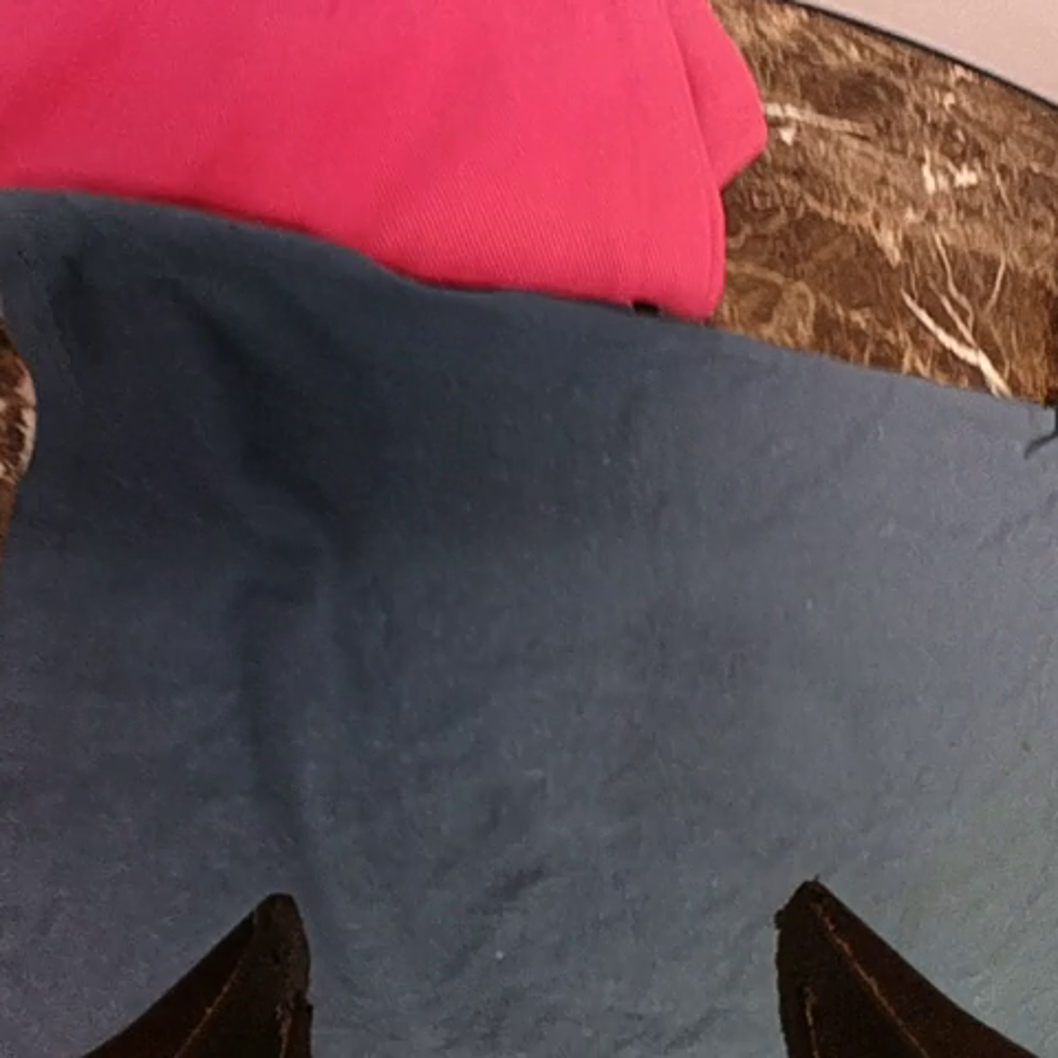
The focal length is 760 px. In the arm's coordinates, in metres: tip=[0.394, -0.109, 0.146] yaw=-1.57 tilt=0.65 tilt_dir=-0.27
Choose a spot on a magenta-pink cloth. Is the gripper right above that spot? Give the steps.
Magenta-pink cloth: at (494, 144)
Spot straight below the gripper: (457, 798)
Error right in the picture ~ 0.002 m
Error up in the picture ~ 0.177 m
Picture right, in the arm's axes = (cos(yaw), sin(yaw)) = (cos(-1.57), sin(-1.57)) = (0.001, -1.000)
Picture up, in the arm's axes = (-sin(yaw), cos(yaw)) = (1.000, 0.001)
Move = error right * picture right + error up * picture up = 0.002 * (0.001, -1.000) + 0.177 * (1.000, 0.001) = (0.177, -0.002) m
New position = tip + move = (0.394, -0.109) + (0.177, -0.002) = (0.571, -0.111) m
Distance to move = sqrt(0.177**2 + (-0.002)**2) = 0.177 m
Lined up (within 0.02 m)? 0.177 >= 0.02, so no
